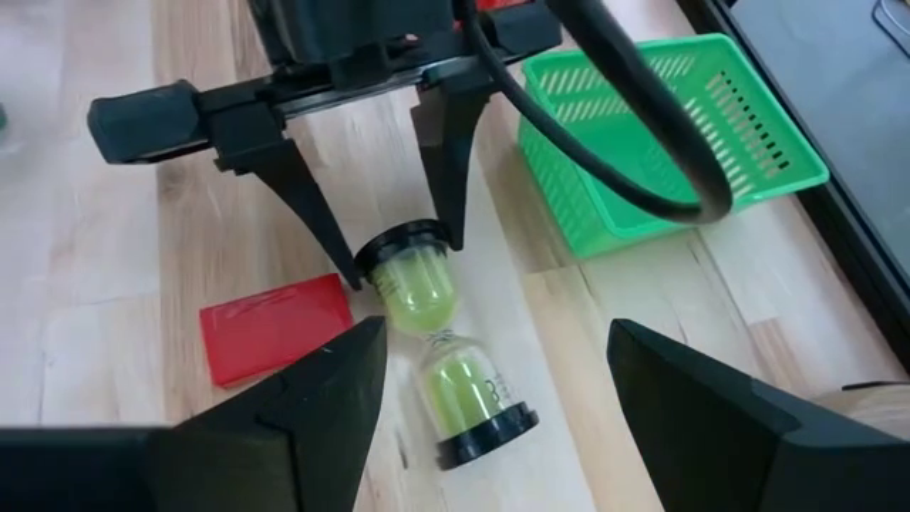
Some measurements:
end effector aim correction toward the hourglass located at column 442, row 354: left by 1.7cm, down by 5.8cm
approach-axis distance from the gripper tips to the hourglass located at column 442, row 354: 8.4cm
